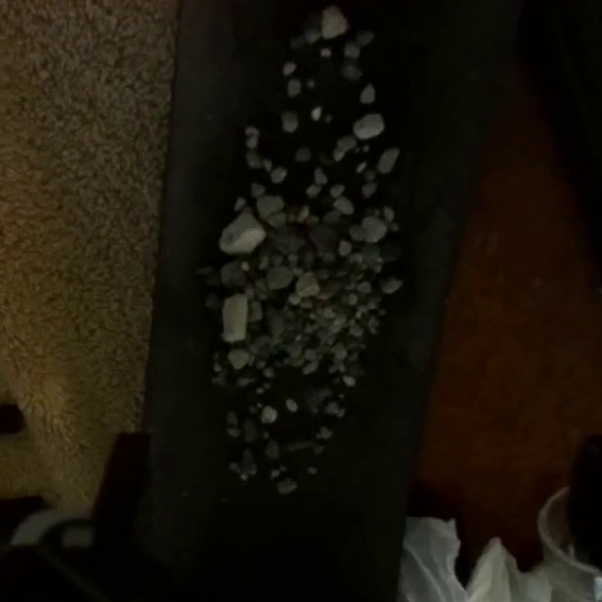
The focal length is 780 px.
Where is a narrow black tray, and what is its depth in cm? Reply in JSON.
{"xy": [297, 548], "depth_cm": 29.5}
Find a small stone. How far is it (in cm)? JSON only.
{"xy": [368, 126], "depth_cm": 25.2}
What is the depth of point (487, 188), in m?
0.277
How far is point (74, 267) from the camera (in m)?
0.279
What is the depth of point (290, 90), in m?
0.250
